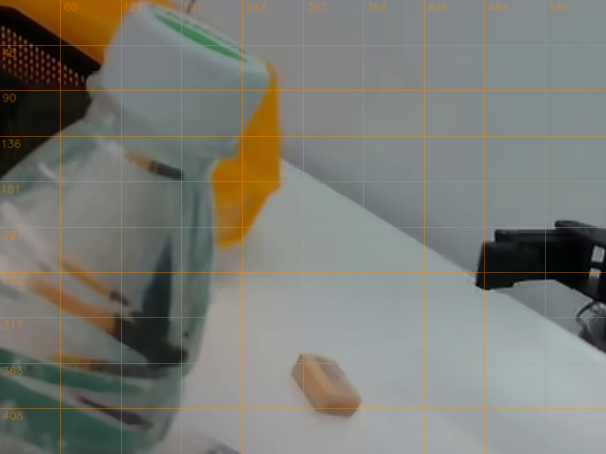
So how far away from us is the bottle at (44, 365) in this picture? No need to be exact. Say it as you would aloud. twenty centimetres
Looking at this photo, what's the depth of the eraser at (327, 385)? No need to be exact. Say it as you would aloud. fifty centimetres
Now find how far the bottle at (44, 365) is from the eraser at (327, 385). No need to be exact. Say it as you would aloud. thirty-one centimetres
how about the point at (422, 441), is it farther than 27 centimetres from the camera yes
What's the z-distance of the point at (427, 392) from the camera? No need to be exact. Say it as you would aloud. fifty-eight centimetres
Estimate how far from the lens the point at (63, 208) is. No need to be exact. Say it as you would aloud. twenty centimetres
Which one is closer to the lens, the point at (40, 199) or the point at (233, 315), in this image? the point at (40, 199)
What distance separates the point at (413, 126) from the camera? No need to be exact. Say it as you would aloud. eighty-nine centimetres
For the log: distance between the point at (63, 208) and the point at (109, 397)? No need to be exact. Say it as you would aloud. four centimetres
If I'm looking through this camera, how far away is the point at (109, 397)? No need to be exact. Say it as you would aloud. twenty centimetres
